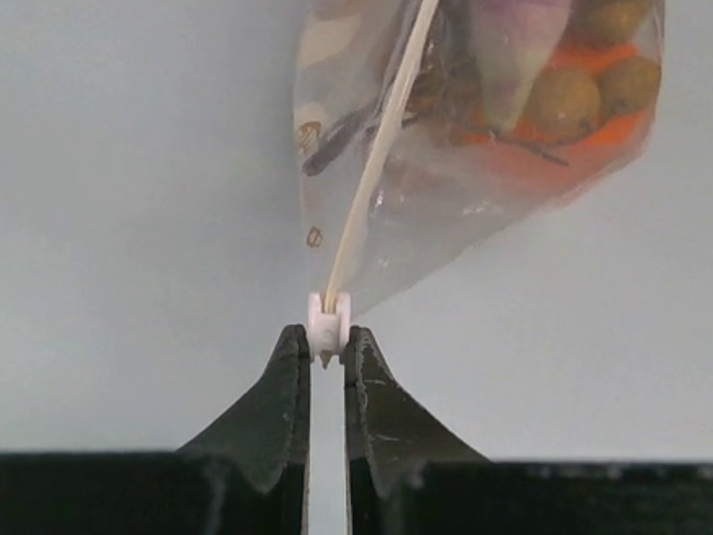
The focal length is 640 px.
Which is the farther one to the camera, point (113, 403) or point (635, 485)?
point (113, 403)

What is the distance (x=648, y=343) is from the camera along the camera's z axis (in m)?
0.338

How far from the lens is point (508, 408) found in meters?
0.338

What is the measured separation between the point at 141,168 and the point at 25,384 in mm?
133

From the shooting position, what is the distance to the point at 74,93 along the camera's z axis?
34.7 cm

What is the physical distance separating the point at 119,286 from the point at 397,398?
0.905 ft

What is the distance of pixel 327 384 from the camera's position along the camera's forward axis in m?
0.108

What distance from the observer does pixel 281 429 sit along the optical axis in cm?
8.9

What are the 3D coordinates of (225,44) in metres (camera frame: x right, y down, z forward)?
(-0.072, -0.123, 0.346)

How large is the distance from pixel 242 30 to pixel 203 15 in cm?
2.4

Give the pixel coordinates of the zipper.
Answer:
(398, 100)

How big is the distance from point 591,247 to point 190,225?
0.703 feet

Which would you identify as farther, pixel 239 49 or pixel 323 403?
pixel 239 49

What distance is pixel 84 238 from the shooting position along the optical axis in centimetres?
34.3

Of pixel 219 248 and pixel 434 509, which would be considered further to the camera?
pixel 219 248

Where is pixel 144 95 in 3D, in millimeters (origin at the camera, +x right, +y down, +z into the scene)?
(-117, -95, 346)

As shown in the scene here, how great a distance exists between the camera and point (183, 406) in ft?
1.112

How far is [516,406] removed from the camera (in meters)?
0.338

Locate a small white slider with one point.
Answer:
[328, 323]
